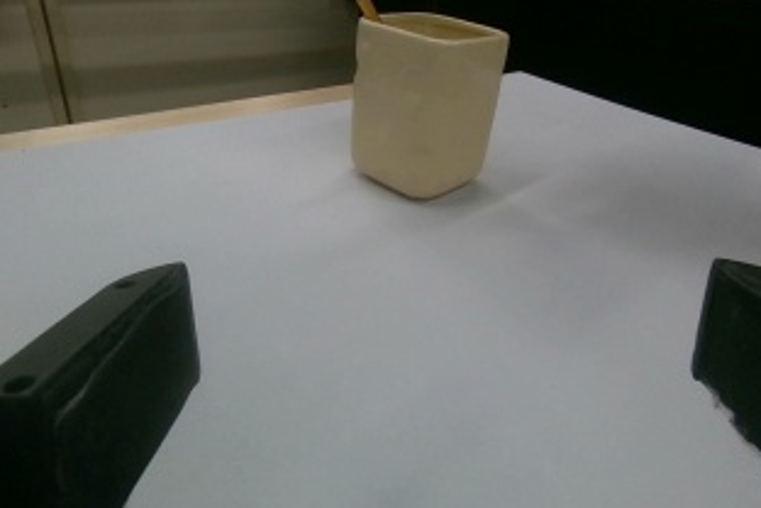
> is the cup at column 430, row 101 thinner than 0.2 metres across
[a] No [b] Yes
[b] Yes
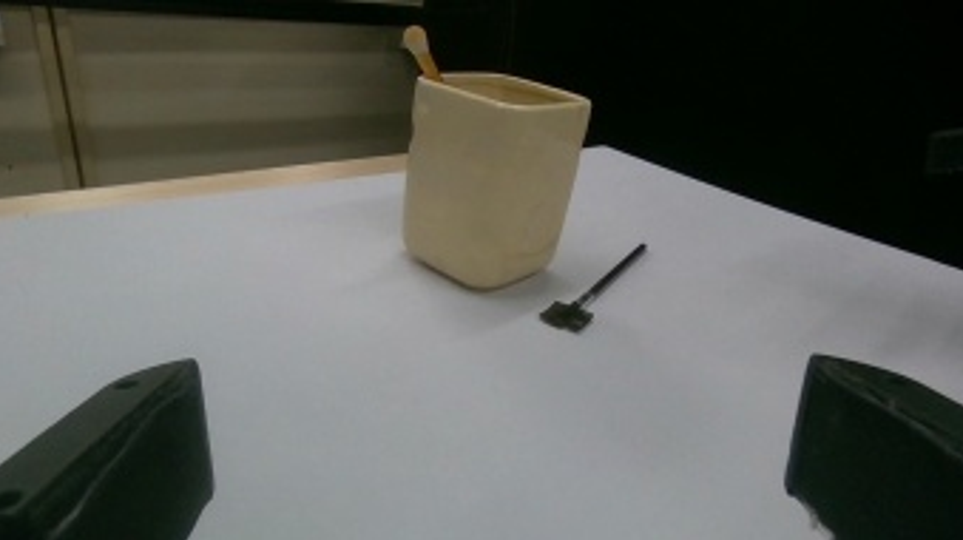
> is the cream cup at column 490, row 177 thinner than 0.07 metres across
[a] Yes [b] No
[b] No
